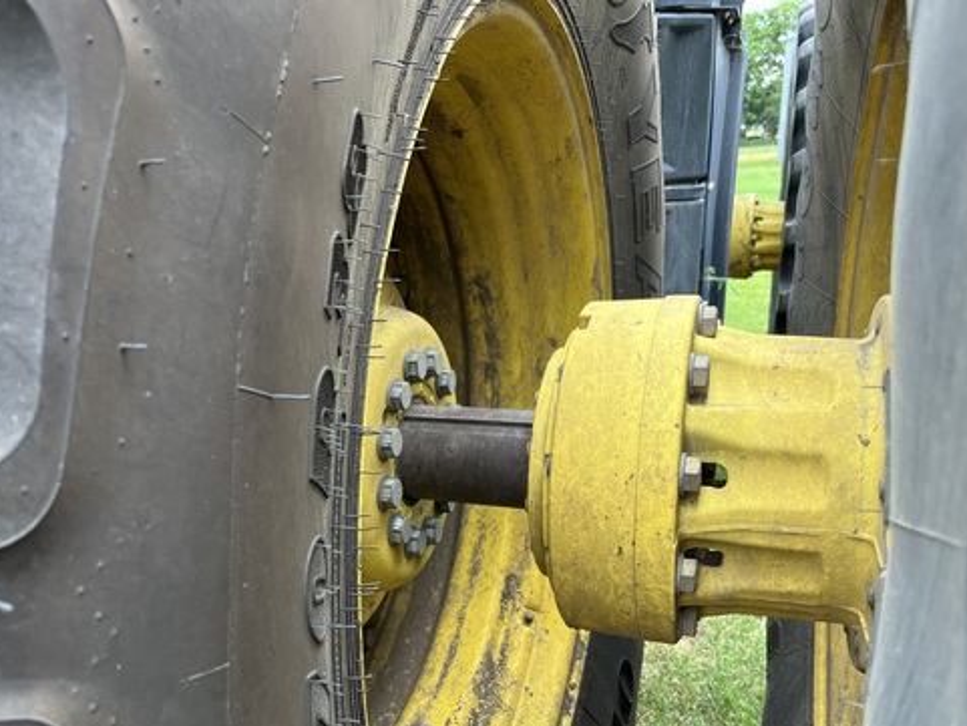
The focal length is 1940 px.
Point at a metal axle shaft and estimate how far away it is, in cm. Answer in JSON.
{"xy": [465, 455], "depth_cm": 220.6}
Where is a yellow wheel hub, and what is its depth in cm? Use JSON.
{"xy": [380, 447], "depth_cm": 220.1}
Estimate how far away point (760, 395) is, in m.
2.041
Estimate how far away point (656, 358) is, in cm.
205.6
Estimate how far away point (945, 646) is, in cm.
147.1
